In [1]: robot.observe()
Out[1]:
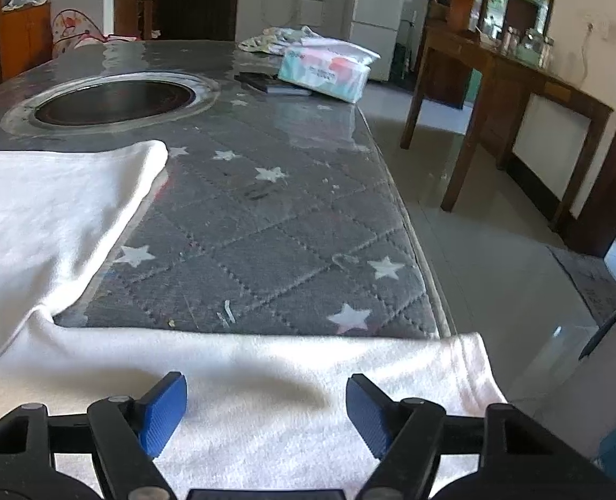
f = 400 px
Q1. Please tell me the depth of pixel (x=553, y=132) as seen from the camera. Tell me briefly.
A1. Pixel (x=553, y=132) is at a depth of 191.0 cm.

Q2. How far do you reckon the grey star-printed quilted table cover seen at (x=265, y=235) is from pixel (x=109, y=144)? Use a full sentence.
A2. The direct distance between the grey star-printed quilted table cover seen at (x=265, y=235) and pixel (x=109, y=144) works out to 21.1 cm.

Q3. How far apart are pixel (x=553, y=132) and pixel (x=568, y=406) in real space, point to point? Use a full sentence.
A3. The actual distance between pixel (x=553, y=132) and pixel (x=568, y=406) is close to 176.5 cm.

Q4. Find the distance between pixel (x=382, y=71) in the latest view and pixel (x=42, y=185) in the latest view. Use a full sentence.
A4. distance from pixel (x=382, y=71) in the latest view to pixel (x=42, y=185) in the latest view is roughly 401.0 cm

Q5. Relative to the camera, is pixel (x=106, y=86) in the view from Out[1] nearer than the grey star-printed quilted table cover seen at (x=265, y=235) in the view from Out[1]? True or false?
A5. False

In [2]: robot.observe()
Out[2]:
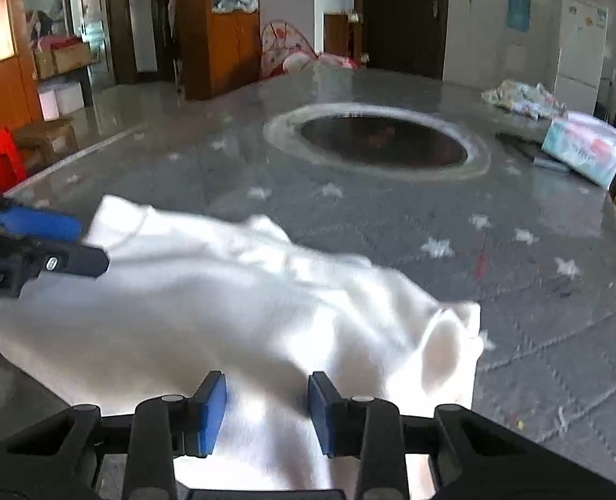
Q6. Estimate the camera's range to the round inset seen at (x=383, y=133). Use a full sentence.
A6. From the lens, the round inset seen at (x=383, y=133) is about 53.9 cm away.

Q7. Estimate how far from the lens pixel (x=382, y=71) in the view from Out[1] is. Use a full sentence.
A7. Pixel (x=382, y=71) in the view from Out[1] sits 372.8 cm from the camera.

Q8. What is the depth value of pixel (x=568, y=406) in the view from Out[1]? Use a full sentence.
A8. Measured from the camera, pixel (x=568, y=406) in the view from Out[1] is 73.7 cm away.

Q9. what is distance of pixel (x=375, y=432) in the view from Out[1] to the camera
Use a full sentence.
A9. Seen from the camera, pixel (x=375, y=432) in the view from Out[1] lies at a depth of 9.3 cm.

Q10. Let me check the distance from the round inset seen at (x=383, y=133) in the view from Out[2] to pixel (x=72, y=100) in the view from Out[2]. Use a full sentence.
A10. The distance of the round inset seen at (x=383, y=133) in the view from Out[2] from pixel (x=72, y=100) in the view from Out[2] is about 386.0 cm.

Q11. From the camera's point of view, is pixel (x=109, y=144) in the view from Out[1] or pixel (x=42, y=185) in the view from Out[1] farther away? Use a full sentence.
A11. Of the two, pixel (x=42, y=185) in the view from Out[1] and pixel (x=109, y=144) in the view from Out[1], the farther is pixel (x=109, y=144) in the view from Out[1].

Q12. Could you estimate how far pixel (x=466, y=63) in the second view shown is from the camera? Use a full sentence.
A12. The distance from the camera to pixel (x=466, y=63) in the second view shown is 369.2 cm.

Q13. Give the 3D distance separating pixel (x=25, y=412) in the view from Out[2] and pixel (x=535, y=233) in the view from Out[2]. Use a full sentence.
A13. Measured point to point, pixel (x=25, y=412) in the view from Out[2] and pixel (x=535, y=233) in the view from Out[2] are 41.6 cm apart.

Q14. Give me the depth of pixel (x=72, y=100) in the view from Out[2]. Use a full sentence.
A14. The range from the camera to pixel (x=72, y=100) in the view from Out[2] is 323.8 cm.

